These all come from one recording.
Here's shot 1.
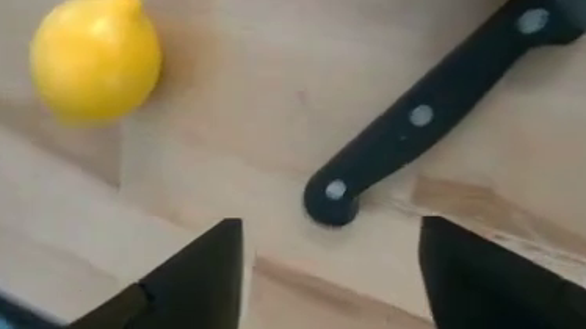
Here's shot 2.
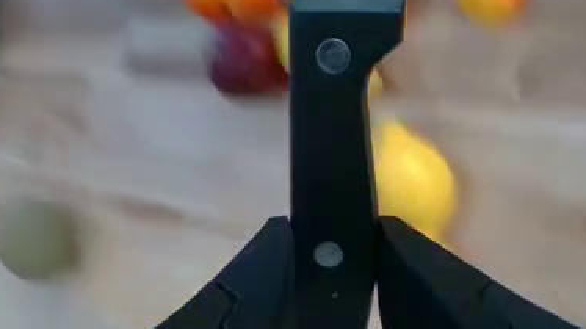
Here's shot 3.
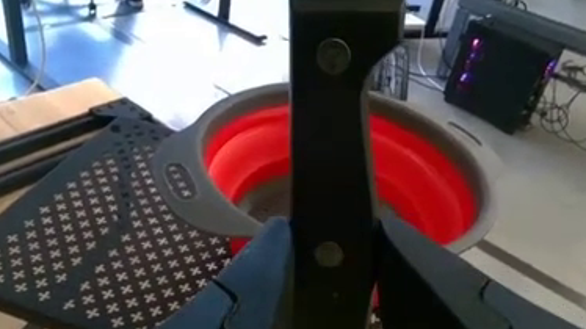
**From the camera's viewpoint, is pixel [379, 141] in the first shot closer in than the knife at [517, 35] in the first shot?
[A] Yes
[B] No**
[B]

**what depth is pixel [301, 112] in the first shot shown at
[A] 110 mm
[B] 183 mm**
[B]

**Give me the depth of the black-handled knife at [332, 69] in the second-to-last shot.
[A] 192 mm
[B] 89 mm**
[B]

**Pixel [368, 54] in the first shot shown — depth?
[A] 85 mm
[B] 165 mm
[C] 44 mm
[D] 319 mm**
[B]

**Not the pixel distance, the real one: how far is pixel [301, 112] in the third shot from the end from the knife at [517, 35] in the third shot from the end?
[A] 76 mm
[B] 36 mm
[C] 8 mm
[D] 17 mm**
[A]

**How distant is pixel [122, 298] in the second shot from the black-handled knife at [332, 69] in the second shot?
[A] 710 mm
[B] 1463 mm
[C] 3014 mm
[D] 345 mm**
[D]

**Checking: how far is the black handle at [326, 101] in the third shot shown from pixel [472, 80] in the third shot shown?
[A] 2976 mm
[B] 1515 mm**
[A]

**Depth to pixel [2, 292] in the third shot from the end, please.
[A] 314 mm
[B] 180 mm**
[A]

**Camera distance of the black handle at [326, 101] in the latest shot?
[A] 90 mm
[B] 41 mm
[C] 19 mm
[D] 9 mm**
[A]

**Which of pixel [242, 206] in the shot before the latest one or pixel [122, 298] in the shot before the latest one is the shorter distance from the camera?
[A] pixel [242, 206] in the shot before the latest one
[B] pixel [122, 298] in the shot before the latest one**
[A]

